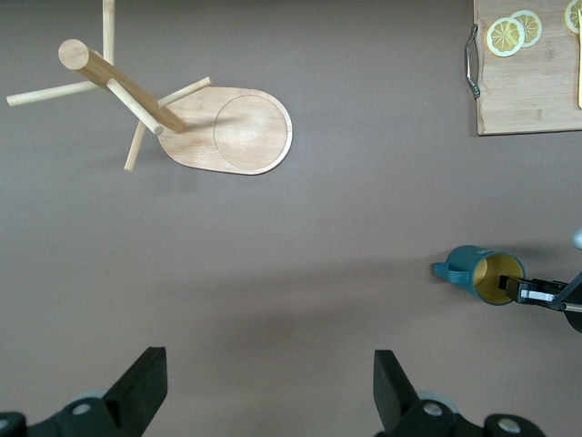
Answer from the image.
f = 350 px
Tell me the distance from the viewpoint to the cutting board at pixel (x=527, y=86).
=> Somewhere near 57.3 cm.
How far is the rack at pixel (x=228, y=130) located from point (x=201, y=60)?
=> 12.3 cm
i need the depth for the rack at pixel (x=228, y=130)
=> It's 57.1 cm away.
From the cutting board at pixel (x=527, y=86), how far is point (x=305, y=295)?
=> Approximately 50.4 cm.
What's the distance from my viewpoint to point (x=392, y=60)?
=> 57.9 cm from the camera.
Find the real distance, not the image one, between point (x=95, y=334) and point (x=73, y=303).
=> roughly 6.4 cm
Estimate the distance between the camera and point (x=256, y=352).
=> Approximately 60.4 cm.
